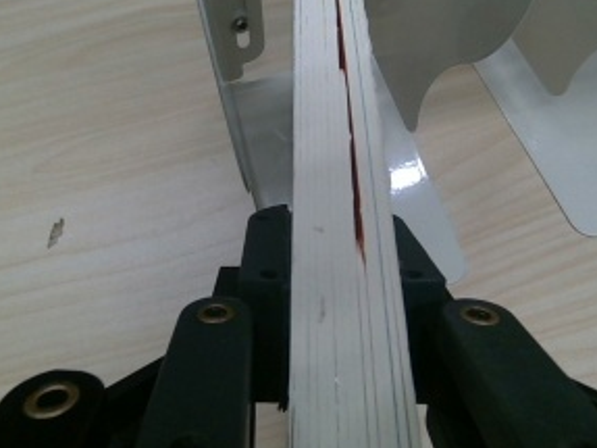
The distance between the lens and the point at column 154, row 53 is 10.3 in.
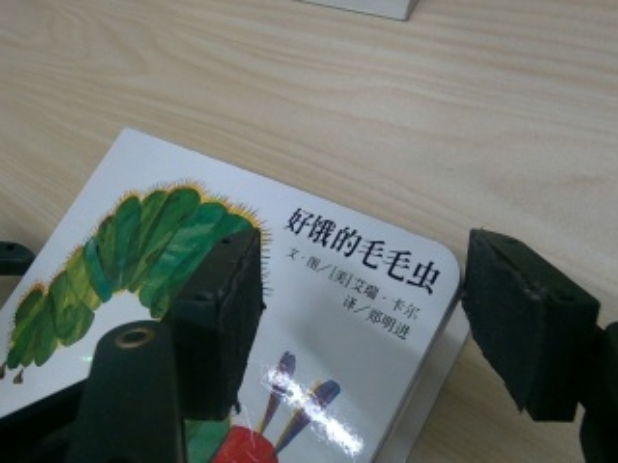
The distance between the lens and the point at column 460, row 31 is 7.2 in.
